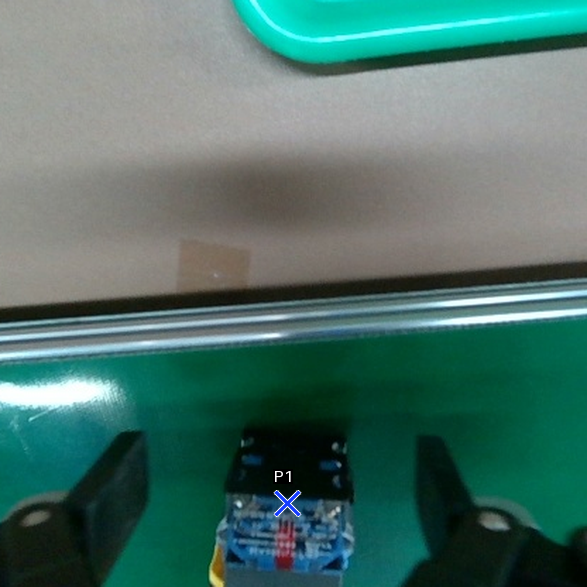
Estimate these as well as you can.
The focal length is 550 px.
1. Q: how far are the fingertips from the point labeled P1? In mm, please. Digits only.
13
